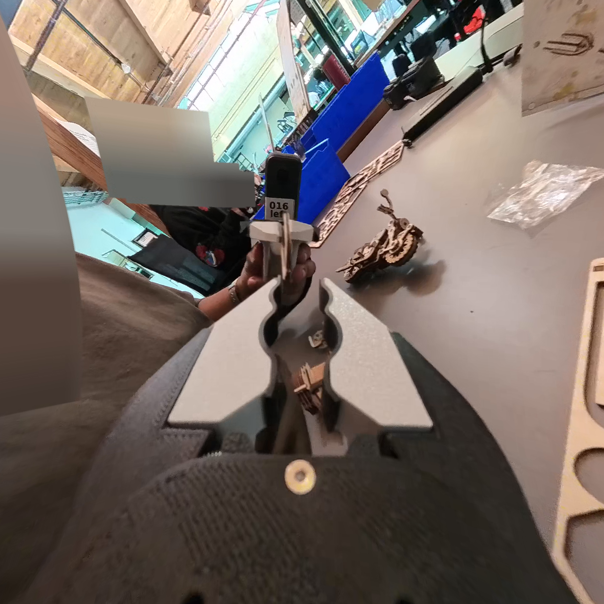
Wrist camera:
| the spot at (105, 231) or the small wooden sub-assembly near (310, 382) farther away | The spot at (105, 231). |
| Distance (the spot at (538, 108), the small wooden sub-assembly near (310, 382)) | 34 centimeters. |
| distance the built wooden motorcycle model near (385, 248) to the spot at (29, 475) | 33 centimeters. |
